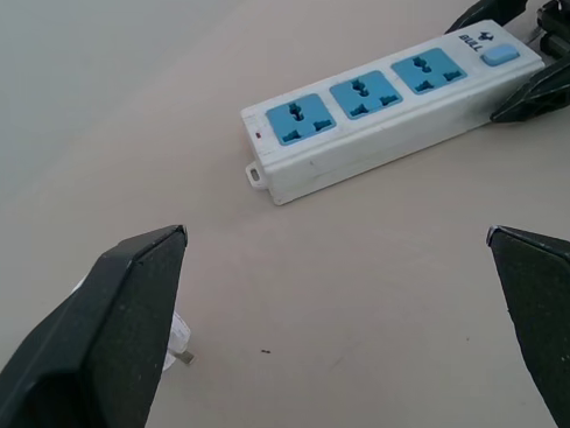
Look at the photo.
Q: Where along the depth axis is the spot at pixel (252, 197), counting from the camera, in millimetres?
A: 269
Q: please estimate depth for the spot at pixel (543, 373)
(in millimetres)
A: 82
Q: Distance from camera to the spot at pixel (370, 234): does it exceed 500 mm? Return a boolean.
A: false
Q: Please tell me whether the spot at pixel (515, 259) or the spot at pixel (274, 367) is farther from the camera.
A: spot at pixel (274, 367)
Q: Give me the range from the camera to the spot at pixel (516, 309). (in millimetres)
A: 91
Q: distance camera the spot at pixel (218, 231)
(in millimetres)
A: 259
